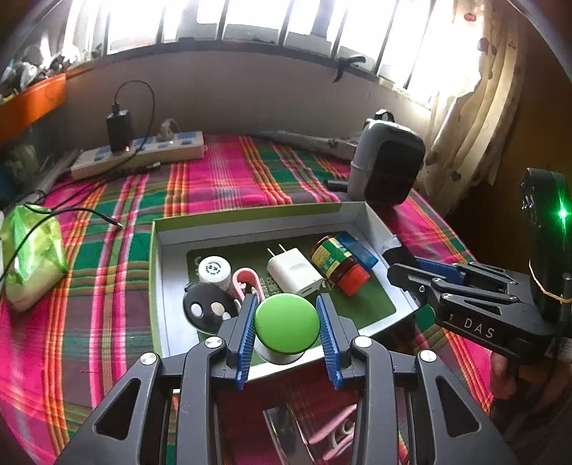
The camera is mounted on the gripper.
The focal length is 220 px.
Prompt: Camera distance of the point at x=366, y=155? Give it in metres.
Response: 0.265 m.

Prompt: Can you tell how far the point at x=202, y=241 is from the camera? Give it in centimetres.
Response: 21.0 cm.

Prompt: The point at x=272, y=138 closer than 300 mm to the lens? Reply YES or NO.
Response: NO.

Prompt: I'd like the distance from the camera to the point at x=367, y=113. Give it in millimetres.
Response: 518 mm.

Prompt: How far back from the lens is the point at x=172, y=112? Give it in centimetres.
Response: 37.9 cm.

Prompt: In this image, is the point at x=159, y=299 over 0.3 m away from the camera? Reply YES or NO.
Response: NO.

